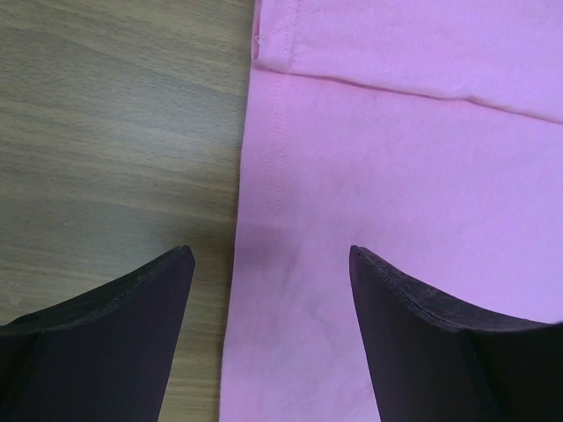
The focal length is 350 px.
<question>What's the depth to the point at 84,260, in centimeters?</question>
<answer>17.8 cm</answer>
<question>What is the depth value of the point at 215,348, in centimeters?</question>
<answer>19.7 cm</answer>
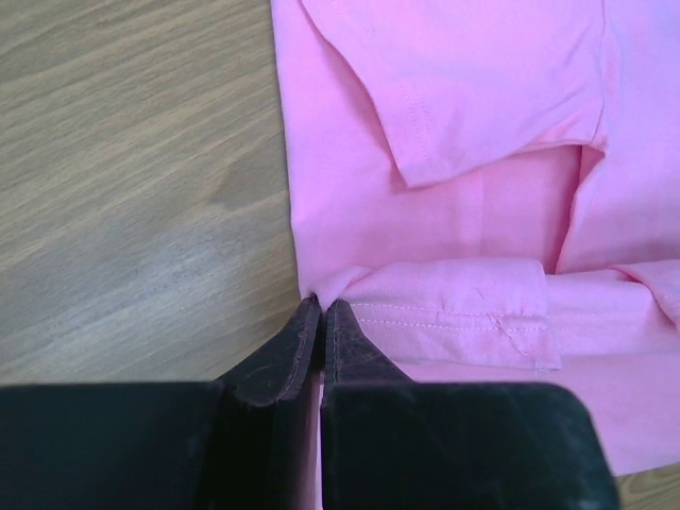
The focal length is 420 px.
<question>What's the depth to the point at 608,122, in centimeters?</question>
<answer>21.4 cm</answer>
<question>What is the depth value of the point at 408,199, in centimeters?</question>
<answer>21.8 cm</answer>
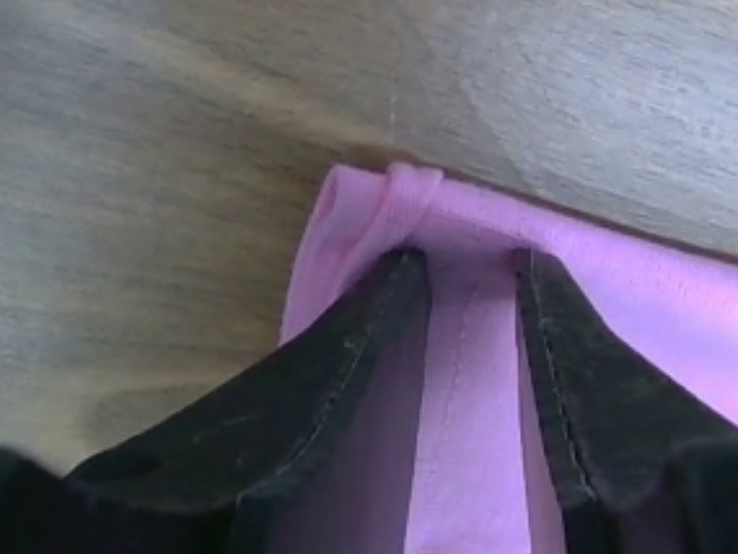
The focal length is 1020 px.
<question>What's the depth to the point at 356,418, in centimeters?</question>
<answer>8.9 cm</answer>
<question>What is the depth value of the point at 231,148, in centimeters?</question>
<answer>14.7 cm</answer>
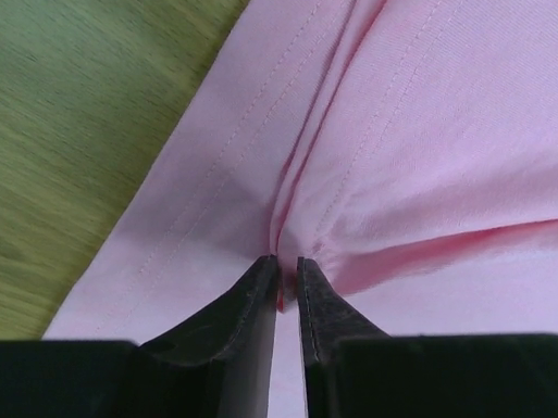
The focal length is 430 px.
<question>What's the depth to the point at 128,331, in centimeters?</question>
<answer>17.1 cm</answer>
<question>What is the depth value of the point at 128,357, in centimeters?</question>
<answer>3.8 cm</answer>
